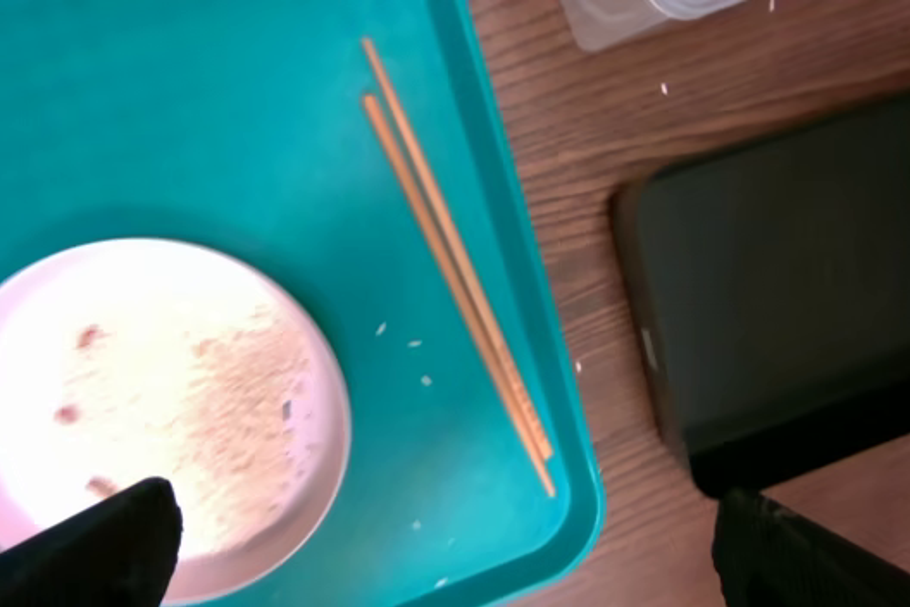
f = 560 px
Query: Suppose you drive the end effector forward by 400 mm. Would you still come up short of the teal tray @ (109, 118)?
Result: No
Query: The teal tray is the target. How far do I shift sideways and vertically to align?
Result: 160 mm left, then 39 mm up
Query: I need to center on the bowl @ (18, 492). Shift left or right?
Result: Left
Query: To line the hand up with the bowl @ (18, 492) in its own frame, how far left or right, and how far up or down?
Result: 212 mm left, then 127 mm down
